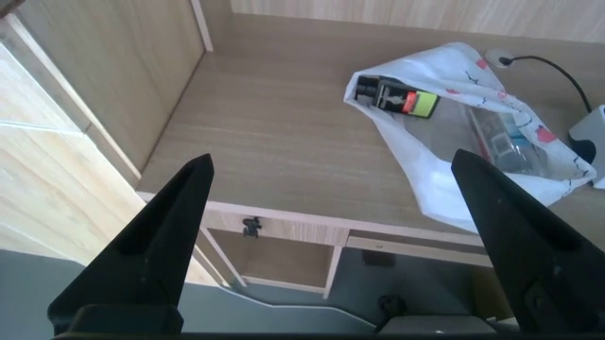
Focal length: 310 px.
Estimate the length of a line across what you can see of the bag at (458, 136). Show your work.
Actual size ≈ 18.6 cm
Endpoints: (405, 173), (515, 97)
Apparent size = √((515 - 405)² + (173 - 97)²) = 134 px
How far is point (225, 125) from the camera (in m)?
0.488
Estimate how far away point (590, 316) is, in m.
0.068
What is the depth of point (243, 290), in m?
1.023
